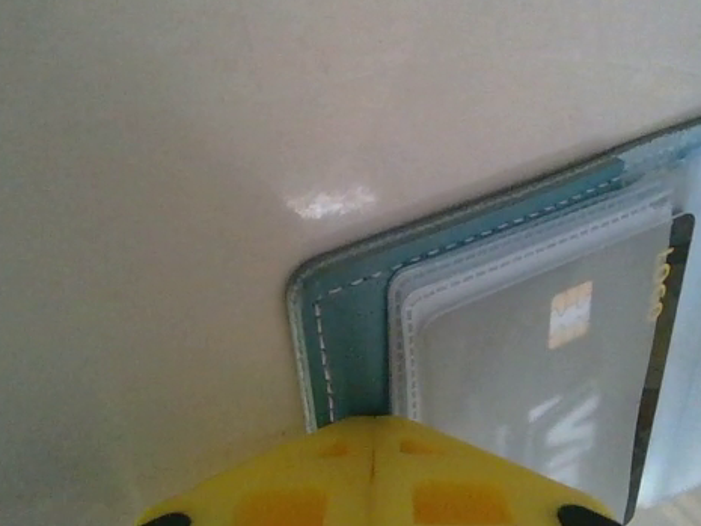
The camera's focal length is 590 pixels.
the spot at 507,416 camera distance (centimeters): 10.3
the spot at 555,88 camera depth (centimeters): 8.2
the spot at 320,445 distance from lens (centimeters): 8.2
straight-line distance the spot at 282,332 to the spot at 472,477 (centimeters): 3.0
